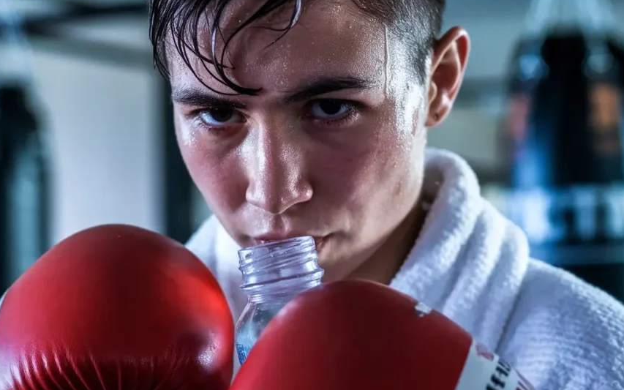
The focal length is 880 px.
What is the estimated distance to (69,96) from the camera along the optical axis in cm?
630

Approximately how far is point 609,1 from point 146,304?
5560 mm

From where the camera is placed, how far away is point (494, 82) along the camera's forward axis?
6.86 meters

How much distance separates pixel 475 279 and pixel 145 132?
5923 mm

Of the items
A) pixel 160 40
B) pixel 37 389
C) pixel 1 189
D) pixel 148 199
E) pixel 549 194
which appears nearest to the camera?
pixel 37 389

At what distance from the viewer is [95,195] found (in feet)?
21.1

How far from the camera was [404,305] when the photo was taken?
0.61m

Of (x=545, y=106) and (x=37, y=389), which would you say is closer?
(x=37, y=389)

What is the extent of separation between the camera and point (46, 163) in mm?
3547

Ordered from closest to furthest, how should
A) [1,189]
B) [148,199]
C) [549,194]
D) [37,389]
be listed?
[37,389], [549,194], [1,189], [148,199]

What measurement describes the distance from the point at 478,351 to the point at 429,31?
42 cm

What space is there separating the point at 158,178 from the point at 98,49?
1.17 m

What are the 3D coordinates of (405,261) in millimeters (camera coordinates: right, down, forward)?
(103, 73, 973)

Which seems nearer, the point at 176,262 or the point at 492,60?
the point at 176,262

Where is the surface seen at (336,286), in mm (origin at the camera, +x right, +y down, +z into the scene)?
(17, 64, 621)

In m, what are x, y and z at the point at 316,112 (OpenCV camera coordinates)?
(0.00, -0.07, 0.79)

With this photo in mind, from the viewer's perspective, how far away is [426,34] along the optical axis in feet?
3.02

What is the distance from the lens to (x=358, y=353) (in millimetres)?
573

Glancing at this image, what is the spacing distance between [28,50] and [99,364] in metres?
5.50

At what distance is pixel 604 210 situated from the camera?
2.74 m

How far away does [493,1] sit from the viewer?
5.77 meters

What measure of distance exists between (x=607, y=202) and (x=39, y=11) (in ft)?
12.4
